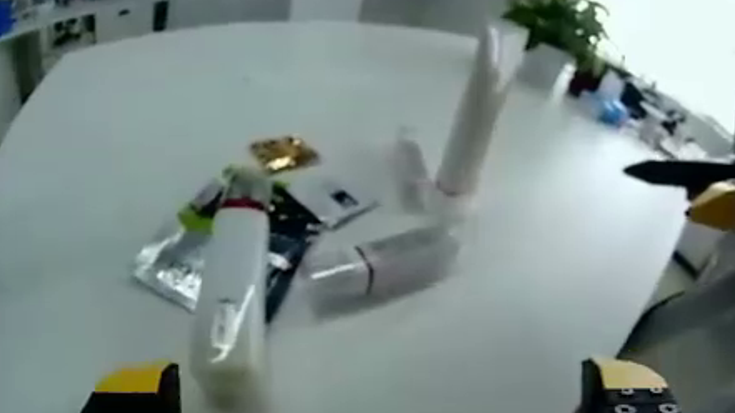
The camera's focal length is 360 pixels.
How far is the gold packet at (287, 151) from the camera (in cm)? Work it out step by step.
True size ≈ 6.2 cm
Edge pixels: (257, 158), (311, 147)
Apparent size = √((311 − 257)² + (158 − 147)²) = 55 px
Depth = focal length × true size ÷ apparent size = 360 × 6.2 ÷ 55 = 40.6 cm
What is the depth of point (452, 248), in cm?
26.9
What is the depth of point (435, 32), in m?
1.238
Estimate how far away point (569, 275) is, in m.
0.299
